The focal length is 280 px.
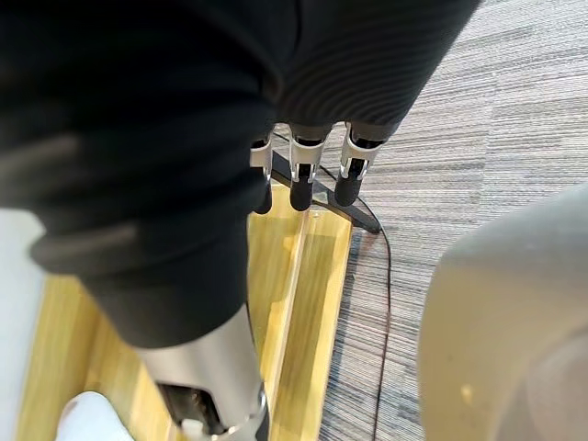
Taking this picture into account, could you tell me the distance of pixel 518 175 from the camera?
1.534 feet

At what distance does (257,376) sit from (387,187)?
596 mm

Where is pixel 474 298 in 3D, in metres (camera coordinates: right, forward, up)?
(0.075, 0.110, -0.026)

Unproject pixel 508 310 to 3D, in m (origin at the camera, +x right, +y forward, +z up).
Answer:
(0.084, 0.103, -0.029)

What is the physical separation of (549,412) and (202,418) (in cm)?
16.4

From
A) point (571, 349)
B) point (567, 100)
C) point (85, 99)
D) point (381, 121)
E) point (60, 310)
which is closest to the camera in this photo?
point (85, 99)

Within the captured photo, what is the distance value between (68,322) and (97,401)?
0.378ft

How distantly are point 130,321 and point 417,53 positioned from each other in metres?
0.083

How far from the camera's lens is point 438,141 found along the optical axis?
554mm

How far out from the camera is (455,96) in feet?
1.798

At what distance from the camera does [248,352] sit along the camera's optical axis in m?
0.065

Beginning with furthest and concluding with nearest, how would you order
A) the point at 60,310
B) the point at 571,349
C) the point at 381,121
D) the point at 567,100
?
the point at 567,100
the point at 60,310
the point at 571,349
the point at 381,121

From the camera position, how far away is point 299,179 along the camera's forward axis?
0.150m

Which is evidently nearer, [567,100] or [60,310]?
[60,310]

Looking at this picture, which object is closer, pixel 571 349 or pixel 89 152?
pixel 89 152

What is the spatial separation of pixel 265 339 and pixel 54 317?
29.1 cm

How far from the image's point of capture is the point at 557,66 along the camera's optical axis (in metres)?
0.454

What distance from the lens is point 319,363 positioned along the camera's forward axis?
0.534 metres

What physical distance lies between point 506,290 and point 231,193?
11.2cm

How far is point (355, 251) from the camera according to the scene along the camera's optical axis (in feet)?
2.054

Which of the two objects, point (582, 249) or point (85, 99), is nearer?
point (85, 99)

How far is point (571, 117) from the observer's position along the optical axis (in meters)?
0.434

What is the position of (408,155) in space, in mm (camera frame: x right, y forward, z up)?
(259, 587, 166)
